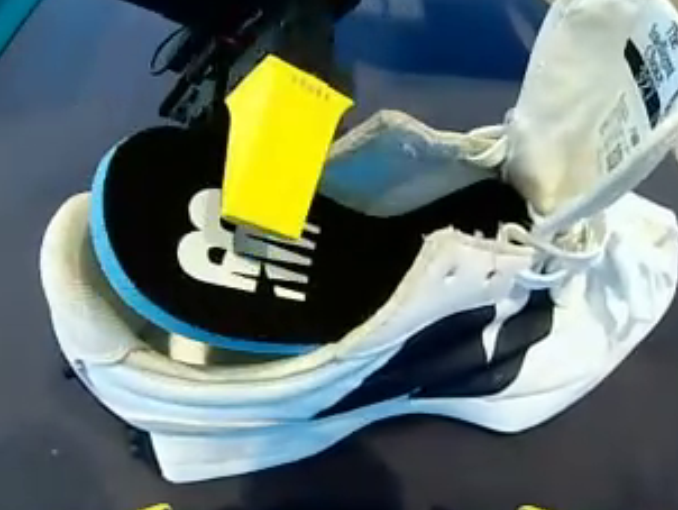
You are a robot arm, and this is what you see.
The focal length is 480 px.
- Need depth of the insole at pixel column 176, row 266 from the camera. Reply in plain English.
- The photo places the insole at pixel column 176, row 266 at a depth of 0.106 metres.
- Find the distance between the surface at column 129, row 64 and the insole at pixel column 176, row 266. Reply in plain English.
- The direct distance between the surface at column 129, row 64 and the insole at pixel column 176, row 266 works out to 0.348 metres.
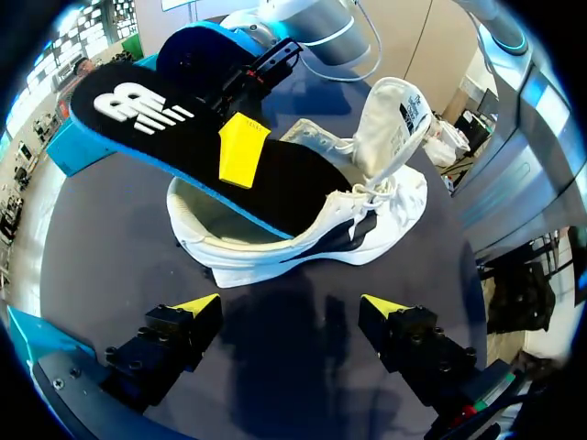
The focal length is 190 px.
- Need depth of the sneaker at pixel column 367, row 229 from the camera. Reply in plain English.
- The photo places the sneaker at pixel column 367, row 229 at a depth of 0.172 metres.
- Find the distance between the surface at column 380, row 244 and the sneaker at pixel column 367, row 229. Reply in plain English.
- The direct distance between the surface at column 380, row 244 and the sneaker at pixel column 367, row 229 works out to 0.033 metres.
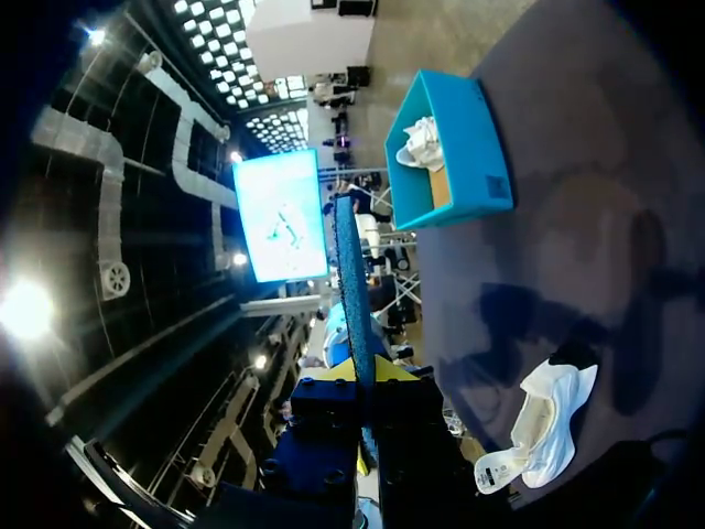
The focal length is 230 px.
- Need depth of the insole at pixel column 350, row 287 from the camera. Reply in plain English.
- The photo places the insole at pixel column 350, row 287 at a depth of 0.083 metres.
- Find the distance between the surface at column 236, row 325 and the insole at pixel column 350, row 287. Reply in plain English.
- The direct distance between the surface at column 236, row 325 and the insole at pixel column 350, row 287 works out to 6.812 metres.
